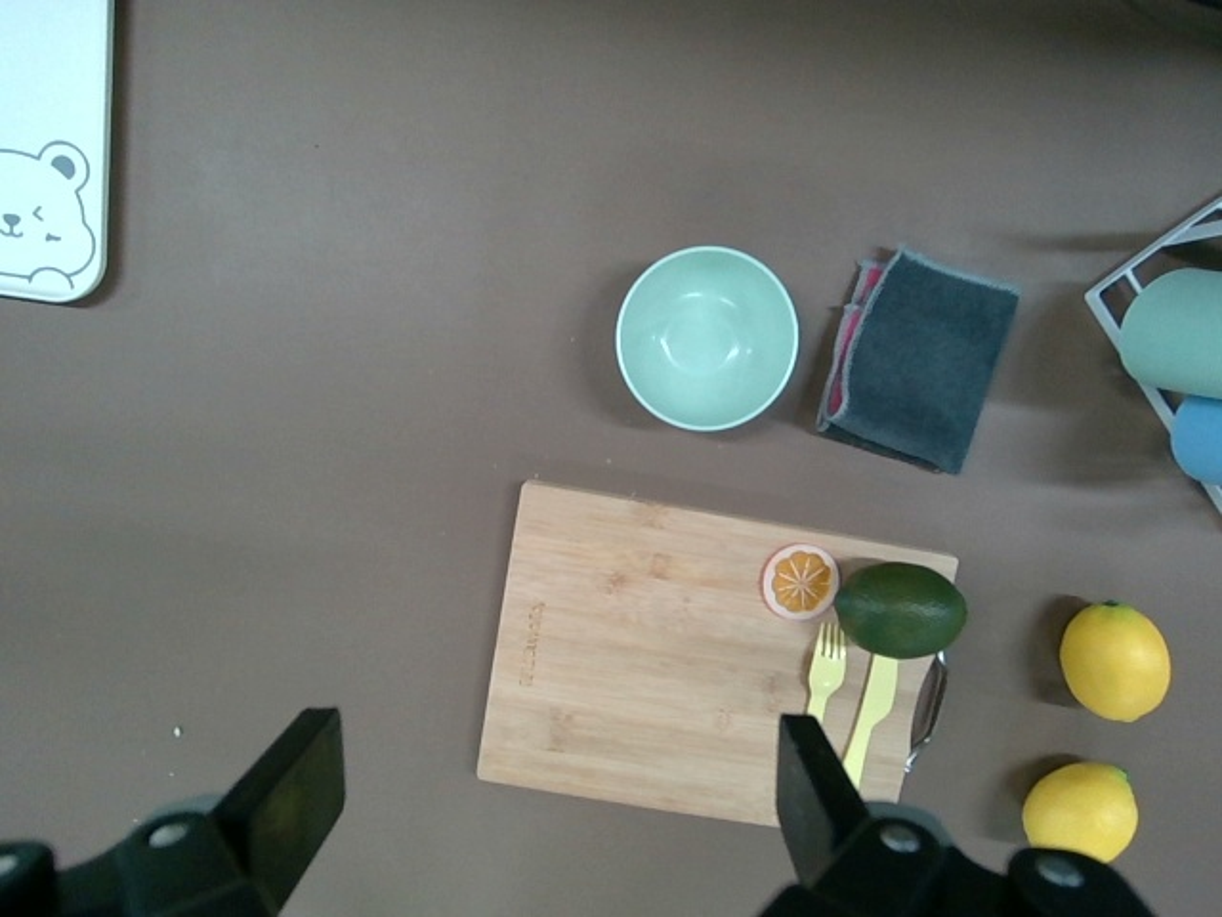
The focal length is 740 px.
Does the width of the orange slice exceed 10 centimetres? Yes or no?
Answer:
No.
distance from camera to the cutting board at column 646, row 673? (Unit: cm)
Answer:
56.0 centimetres.
How far apart, point to point, are the orange slice at column 799, row 581 and the cutting board at column 646, row 673? (Unit: cm)
Answer:
13.4 centimetres.
